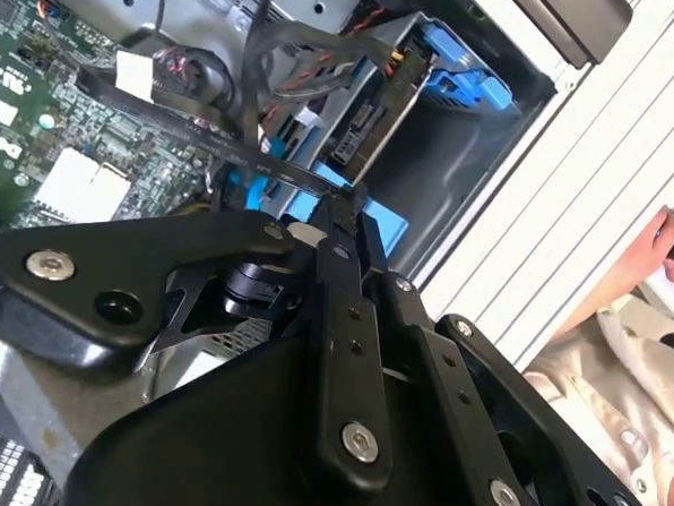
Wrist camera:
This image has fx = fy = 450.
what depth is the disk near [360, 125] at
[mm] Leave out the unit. 192
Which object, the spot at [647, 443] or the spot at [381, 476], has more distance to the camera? spot at [647, 443]
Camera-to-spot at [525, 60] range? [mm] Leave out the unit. 184
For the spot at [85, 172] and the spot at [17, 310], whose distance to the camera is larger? spot at [85, 172]
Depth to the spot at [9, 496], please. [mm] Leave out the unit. 289
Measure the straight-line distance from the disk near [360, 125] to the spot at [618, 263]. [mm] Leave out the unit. 431
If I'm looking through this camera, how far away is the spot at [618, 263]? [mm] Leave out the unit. 494
